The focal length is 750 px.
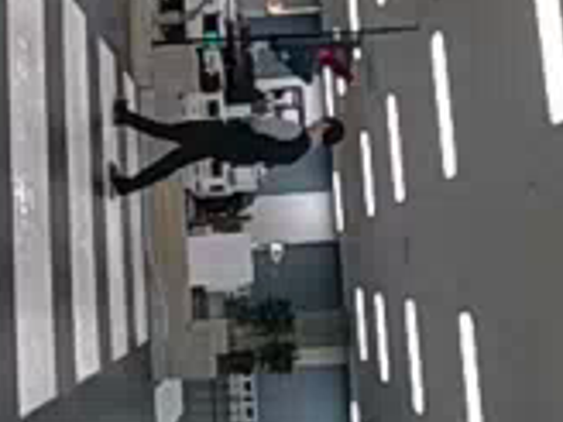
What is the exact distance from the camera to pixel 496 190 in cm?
554.1

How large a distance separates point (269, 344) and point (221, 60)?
19.533 ft

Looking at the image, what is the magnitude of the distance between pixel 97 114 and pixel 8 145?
6.208 feet

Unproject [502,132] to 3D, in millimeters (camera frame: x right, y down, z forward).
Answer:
(1458, -540, 5282)

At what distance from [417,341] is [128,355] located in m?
4.12

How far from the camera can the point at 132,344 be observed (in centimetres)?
565.2

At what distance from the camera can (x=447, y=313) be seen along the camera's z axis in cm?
716.0

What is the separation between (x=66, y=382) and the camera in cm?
374.4

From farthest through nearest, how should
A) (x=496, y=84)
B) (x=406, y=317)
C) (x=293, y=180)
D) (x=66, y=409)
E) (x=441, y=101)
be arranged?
(x=293, y=180)
(x=406, y=317)
(x=441, y=101)
(x=496, y=84)
(x=66, y=409)

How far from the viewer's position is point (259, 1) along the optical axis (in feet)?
36.52

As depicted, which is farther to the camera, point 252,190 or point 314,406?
point 314,406

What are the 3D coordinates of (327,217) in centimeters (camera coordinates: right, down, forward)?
(73.7, 10.5, 1314.6)

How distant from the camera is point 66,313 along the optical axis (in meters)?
3.81

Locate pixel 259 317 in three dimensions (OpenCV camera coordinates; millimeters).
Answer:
(-448, 1875, 13403)

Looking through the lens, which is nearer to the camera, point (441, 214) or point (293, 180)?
point (441, 214)

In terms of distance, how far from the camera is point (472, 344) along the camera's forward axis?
21.003ft

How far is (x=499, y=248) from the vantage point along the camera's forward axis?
18.112 feet

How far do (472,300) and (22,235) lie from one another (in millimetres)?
4194

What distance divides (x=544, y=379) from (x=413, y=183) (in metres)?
3.60

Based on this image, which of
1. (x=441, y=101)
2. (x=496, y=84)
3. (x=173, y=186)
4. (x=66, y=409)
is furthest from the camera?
(x=173, y=186)

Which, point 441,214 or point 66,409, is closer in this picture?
point 66,409

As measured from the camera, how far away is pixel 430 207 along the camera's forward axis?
757.8 centimetres

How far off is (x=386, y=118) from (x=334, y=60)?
2928 millimetres
